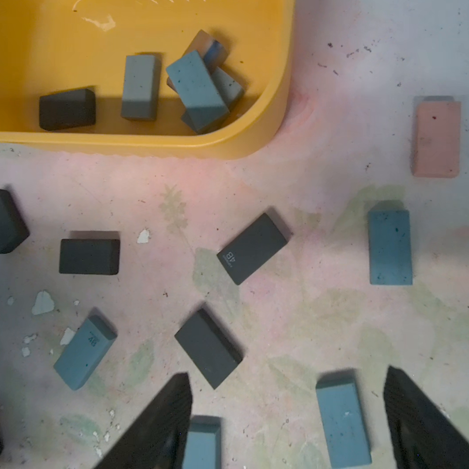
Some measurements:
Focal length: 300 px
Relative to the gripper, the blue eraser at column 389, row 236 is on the right.
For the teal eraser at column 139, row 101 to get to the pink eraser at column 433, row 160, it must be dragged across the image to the right.
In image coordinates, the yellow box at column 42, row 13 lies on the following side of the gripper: left.
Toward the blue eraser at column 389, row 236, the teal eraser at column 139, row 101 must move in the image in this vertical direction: down.
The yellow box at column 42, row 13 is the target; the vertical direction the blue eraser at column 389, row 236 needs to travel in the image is up.
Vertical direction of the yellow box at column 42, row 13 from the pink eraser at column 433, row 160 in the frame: up
